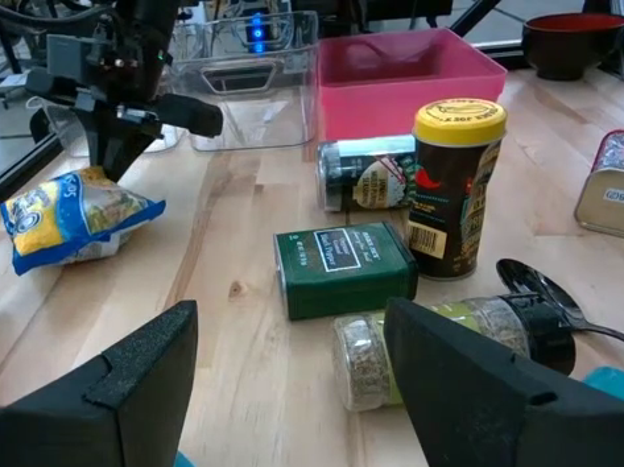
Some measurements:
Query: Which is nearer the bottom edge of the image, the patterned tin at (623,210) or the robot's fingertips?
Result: The robot's fingertips are closer to the bottom edge than the patterned tin at (623,210).
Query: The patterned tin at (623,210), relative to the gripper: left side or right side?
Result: Right.
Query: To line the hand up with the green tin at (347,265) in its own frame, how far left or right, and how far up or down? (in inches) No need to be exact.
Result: Move 2 inches right and 2 inches down.
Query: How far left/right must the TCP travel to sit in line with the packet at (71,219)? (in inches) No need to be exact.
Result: Left: 6 inches.
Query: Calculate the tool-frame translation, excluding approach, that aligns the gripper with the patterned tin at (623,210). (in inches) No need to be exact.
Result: Right: 10 inches, down: 1 inch.
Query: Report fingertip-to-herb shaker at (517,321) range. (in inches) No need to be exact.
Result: 6 inches.
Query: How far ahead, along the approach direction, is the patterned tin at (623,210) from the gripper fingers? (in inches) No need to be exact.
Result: 7 inches.
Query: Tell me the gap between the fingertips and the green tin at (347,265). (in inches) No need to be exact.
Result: 6 inches.
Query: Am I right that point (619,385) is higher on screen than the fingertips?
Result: No.
